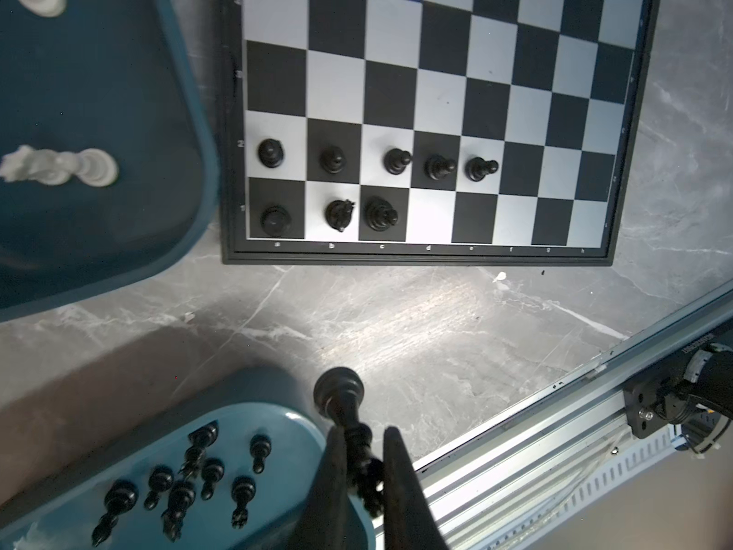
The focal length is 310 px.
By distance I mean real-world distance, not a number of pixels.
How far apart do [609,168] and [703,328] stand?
240 millimetres

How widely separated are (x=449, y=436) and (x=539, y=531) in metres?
0.17

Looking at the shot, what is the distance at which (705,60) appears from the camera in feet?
0.93

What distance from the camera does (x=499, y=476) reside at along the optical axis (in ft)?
1.05

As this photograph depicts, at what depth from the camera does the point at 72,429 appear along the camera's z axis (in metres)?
0.21

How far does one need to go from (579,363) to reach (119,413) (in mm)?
400

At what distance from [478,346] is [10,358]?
1.101 feet

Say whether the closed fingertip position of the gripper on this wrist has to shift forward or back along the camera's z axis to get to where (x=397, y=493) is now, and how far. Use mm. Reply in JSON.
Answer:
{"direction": "back", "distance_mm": 27}

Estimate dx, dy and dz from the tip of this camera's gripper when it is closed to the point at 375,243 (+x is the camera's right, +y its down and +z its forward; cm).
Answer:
(0.7, -7.0, 12.1)

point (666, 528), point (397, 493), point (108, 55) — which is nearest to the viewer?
point (397, 493)

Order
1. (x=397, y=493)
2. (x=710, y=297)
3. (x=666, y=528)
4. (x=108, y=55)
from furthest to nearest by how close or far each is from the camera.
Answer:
(x=666, y=528) → (x=710, y=297) → (x=108, y=55) → (x=397, y=493)

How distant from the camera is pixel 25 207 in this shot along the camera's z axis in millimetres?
177

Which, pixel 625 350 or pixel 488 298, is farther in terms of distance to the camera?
pixel 625 350

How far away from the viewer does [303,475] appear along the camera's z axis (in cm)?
25.6

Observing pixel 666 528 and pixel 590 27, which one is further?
pixel 666 528

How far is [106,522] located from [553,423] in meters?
0.38

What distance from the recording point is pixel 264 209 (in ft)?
0.64

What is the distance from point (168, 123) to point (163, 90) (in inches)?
0.69

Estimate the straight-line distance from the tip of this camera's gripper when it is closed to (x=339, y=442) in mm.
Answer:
13

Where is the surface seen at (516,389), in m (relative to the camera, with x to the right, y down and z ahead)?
(0.144, 0.103, 0.299)

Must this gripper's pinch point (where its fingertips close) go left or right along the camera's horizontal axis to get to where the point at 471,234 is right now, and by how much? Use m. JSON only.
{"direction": "right", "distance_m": 0.080}

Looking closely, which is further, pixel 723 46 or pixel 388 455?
pixel 723 46

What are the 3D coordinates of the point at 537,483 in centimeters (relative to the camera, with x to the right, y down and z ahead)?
(18.1, 20.7, 33.2)

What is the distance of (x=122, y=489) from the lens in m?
0.22

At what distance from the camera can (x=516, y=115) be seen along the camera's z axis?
223 millimetres

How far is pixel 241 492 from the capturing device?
235mm

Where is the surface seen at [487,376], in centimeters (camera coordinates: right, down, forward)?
(11.2, 8.8, 28.8)
